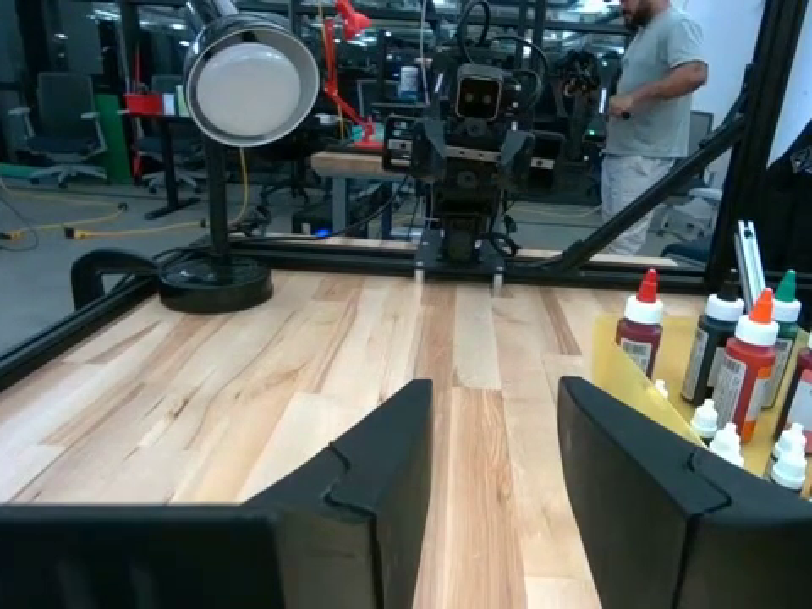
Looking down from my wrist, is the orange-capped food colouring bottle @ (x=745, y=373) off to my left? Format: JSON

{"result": false}

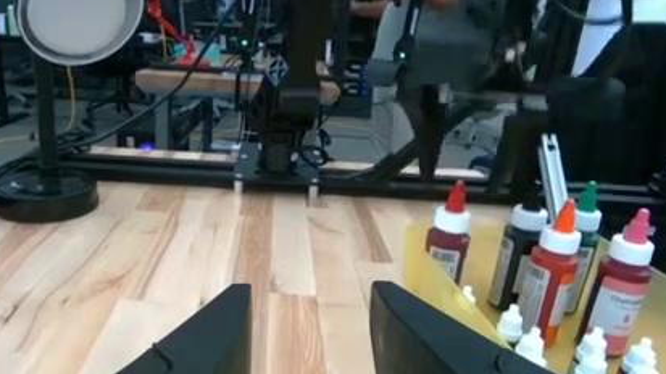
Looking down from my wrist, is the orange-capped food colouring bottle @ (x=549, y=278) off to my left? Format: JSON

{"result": false}

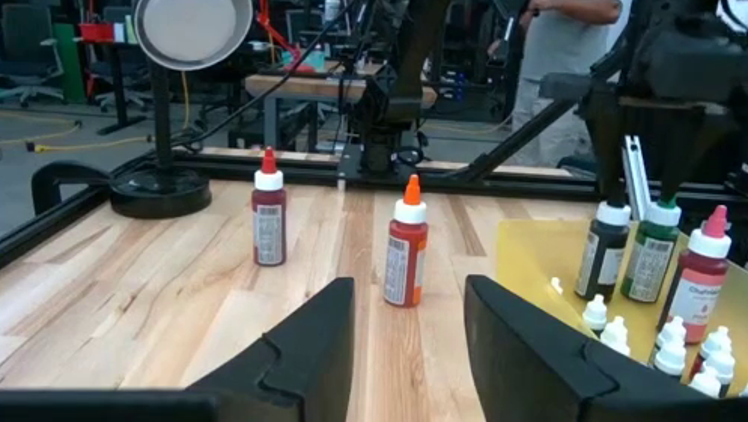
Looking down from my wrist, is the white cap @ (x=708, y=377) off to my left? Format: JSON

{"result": false}

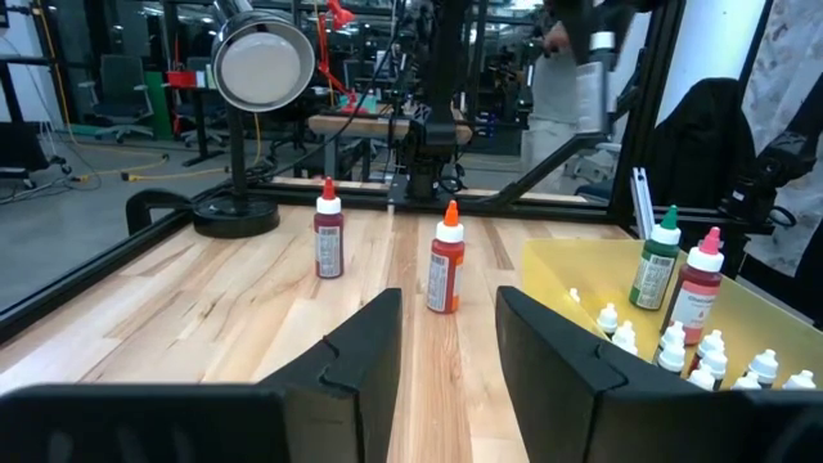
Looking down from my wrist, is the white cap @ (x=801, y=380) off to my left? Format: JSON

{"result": false}

